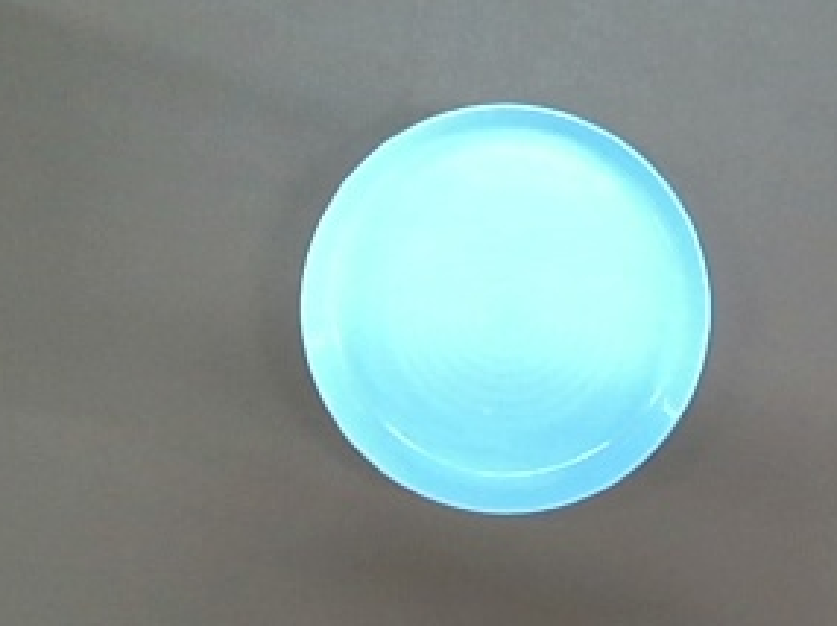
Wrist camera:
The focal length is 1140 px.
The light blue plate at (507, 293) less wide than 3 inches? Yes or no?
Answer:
No.
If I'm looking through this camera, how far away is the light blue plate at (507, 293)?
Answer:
52.4 centimetres.
